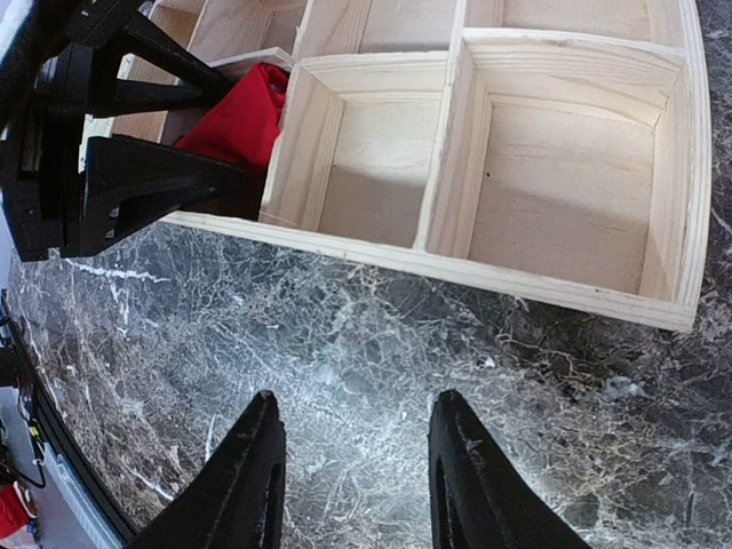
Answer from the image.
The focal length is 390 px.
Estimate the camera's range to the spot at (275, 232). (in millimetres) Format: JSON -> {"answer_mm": 135}
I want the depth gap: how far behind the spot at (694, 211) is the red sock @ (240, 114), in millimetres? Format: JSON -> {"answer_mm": 83}
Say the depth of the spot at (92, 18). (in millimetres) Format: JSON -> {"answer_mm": 68}
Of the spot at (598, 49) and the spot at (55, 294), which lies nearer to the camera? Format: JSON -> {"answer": "spot at (598, 49)"}
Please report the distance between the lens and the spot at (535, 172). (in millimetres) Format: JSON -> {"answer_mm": 142}
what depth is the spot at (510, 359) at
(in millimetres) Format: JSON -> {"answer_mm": 145}
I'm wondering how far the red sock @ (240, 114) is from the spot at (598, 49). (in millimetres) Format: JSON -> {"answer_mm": 140}
